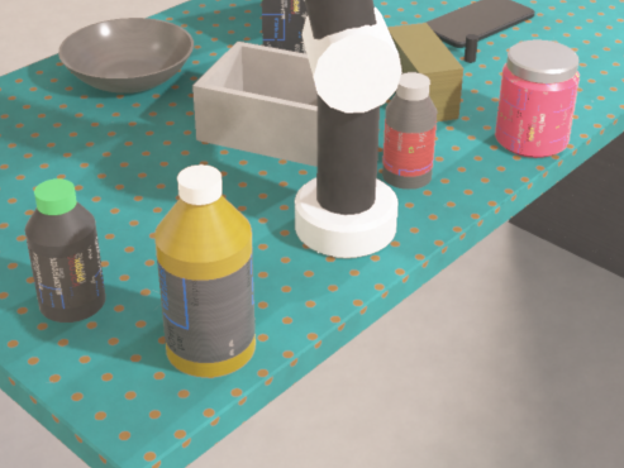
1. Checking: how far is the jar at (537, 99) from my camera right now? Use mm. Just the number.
995
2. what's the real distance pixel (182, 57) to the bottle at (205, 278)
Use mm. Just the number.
490
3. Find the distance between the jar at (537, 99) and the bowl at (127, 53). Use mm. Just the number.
486
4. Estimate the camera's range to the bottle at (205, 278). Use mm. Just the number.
736
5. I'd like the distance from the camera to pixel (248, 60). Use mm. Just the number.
1104
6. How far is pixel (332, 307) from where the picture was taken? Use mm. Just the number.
858
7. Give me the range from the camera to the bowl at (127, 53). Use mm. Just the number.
1202
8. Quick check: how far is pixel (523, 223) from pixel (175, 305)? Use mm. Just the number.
1725
